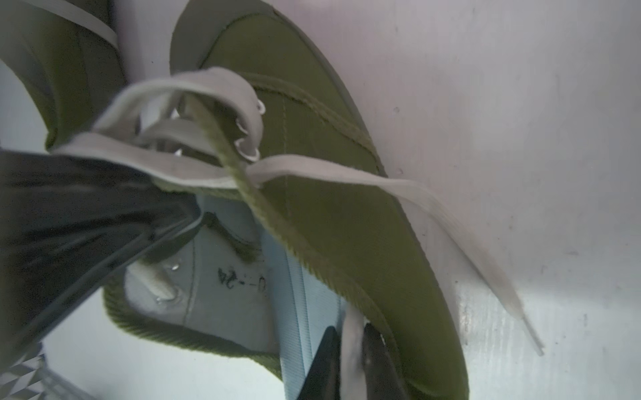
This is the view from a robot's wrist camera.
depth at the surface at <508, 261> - 114 millimeters
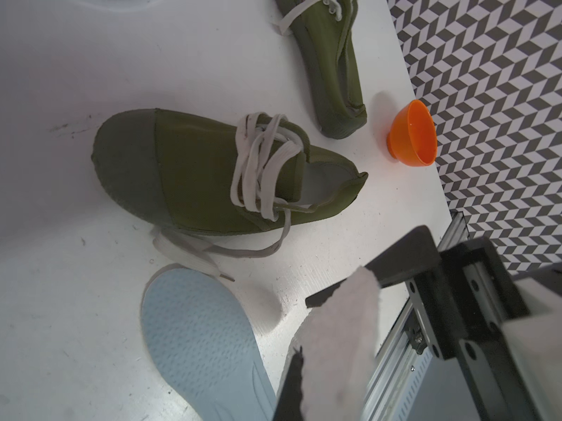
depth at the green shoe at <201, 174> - 182 millimeters
